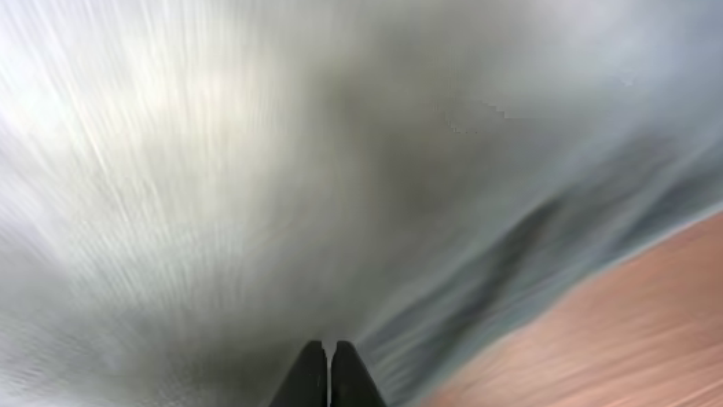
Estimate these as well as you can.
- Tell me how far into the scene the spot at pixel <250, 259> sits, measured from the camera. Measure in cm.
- about 12.1 cm
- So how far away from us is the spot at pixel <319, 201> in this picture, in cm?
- about 12.6 cm
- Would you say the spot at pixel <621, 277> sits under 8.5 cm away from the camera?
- no
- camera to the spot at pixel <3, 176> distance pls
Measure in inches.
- about 3.6 in
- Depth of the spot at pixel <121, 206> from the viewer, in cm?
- about 10.3 cm
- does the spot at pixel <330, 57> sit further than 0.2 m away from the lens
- no
